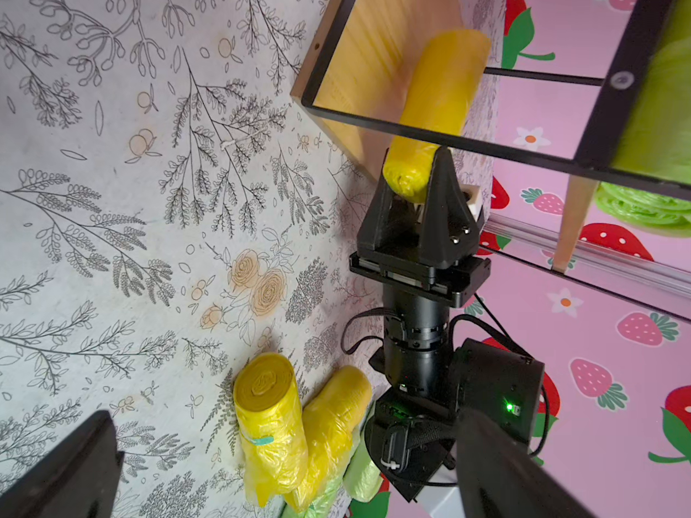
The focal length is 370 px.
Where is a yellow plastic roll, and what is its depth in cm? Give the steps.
Pixel: (263, 391)
Edge pixels: (261, 354), (279, 494)
Size in pixels = √((279 − 261)² + (494 − 354)²) = 141 px
Physical size ≈ 11.5 cm
Depth = focal length × physical size / size in pixels = 370 × 11.5 / 141 = 30.2 cm
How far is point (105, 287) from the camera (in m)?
0.188
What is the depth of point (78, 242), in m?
0.171
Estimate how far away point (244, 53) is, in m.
0.211
